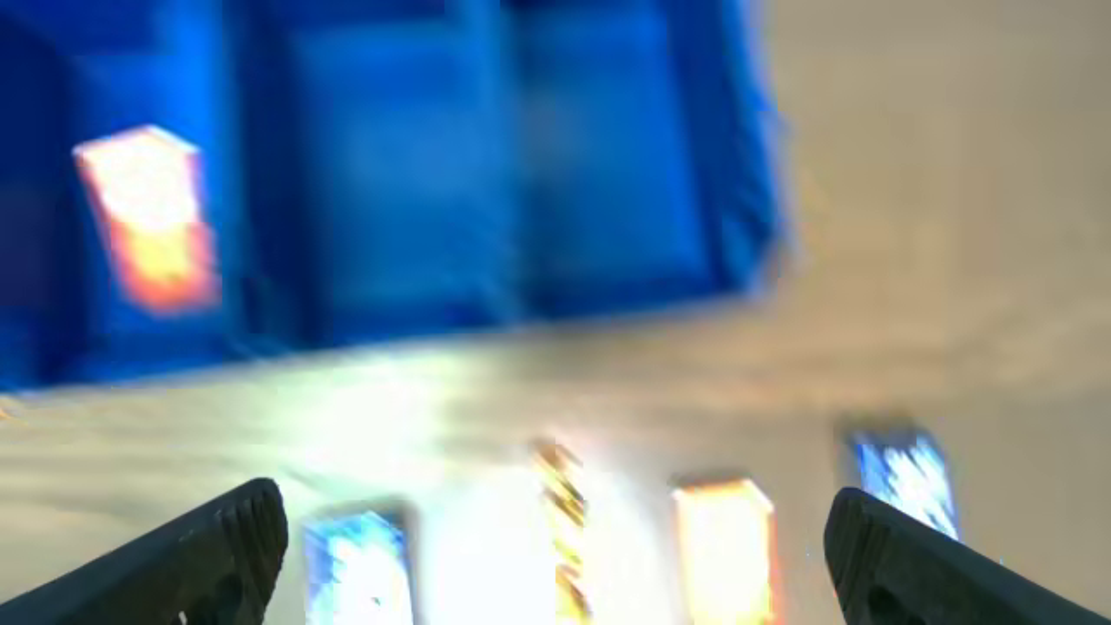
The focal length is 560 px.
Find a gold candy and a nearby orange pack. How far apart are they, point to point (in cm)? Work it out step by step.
Gold candy: pixel (559, 506), depth ≈ 26.7 cm
Nearby orange pack: pixel (721, 547), depth ≈ 26.8 cm
Difference across the image ≈ 8.0 cm
Depth difference = 26.8 − 26.7 = 0.1 cm
Distance = √(difference across the image² + depth difference²) = √(8.0² + 0.1²) = 8.0 cm
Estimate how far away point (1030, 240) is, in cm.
29.7
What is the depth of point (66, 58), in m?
0.24
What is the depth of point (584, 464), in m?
0.27
